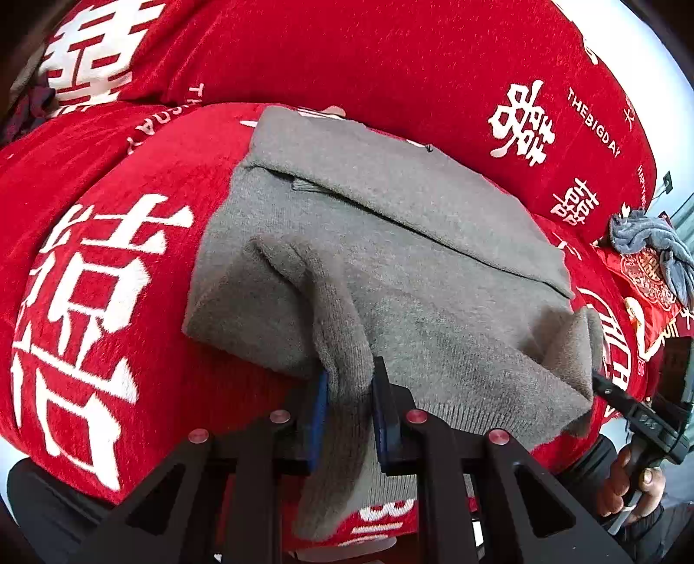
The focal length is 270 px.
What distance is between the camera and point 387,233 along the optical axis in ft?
0.657

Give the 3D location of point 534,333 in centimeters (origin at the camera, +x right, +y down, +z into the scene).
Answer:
(17.1, 3.4, 20.4)

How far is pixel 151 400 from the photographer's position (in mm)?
101

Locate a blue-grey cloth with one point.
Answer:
(651,243)

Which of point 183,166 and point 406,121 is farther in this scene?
point 406,121

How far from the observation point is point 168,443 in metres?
0.095

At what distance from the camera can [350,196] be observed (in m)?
0.196

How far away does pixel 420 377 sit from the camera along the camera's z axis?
0.129 metres

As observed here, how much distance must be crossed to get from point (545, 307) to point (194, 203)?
343 millimetres

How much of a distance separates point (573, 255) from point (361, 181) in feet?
1.972

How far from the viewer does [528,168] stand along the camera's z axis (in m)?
0.426

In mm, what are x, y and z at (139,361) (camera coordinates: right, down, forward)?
(-111, 34, 106)

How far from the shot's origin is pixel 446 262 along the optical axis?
8.20 inches

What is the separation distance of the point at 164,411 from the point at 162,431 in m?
0.011

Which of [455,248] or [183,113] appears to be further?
[183,113]

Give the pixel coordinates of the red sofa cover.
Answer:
[109,260]

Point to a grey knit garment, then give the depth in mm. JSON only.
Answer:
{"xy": [412, 260], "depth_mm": 194}

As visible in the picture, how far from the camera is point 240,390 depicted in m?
0.120

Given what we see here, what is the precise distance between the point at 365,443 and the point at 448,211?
0.706 feet

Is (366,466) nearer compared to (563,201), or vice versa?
(366,466)
